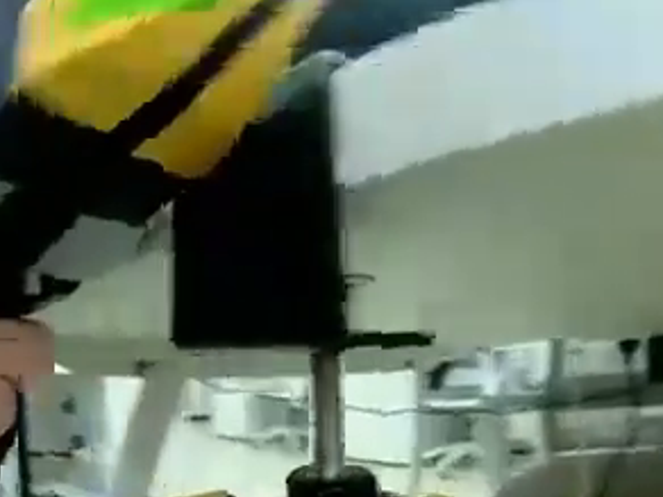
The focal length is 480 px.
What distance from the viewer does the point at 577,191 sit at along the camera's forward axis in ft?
0.256

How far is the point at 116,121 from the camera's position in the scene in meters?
0.075

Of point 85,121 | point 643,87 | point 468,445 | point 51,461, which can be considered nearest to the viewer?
point 643,87

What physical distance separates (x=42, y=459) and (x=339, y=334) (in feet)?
8.281

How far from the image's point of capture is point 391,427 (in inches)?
119.65

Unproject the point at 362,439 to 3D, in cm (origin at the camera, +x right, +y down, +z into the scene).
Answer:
(21.0, 130.3, 310.3)

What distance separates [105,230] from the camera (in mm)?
105

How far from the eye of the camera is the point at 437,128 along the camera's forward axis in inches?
2.80

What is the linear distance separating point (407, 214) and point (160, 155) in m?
0.049

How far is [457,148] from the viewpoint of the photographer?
68 millimetres

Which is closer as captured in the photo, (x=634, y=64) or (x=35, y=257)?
(x=634, y=64)

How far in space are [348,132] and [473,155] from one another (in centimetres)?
2.4

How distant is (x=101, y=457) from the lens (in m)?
1.853

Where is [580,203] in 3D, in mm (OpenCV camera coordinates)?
(47, -9, 83)

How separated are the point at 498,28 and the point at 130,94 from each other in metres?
0.060

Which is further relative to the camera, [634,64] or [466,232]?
[466,232]

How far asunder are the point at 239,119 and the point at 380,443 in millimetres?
3275

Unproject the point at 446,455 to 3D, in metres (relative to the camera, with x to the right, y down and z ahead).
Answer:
(0.762, 1.366, 2.916)

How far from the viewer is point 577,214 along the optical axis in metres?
0.088

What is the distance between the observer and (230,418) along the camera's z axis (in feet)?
12.324

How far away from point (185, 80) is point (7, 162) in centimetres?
3.6

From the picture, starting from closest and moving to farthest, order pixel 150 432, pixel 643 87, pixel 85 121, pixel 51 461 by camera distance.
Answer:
pixel 643 87 < pixel 85 121 < pixel 150 432 < pixel 51 461
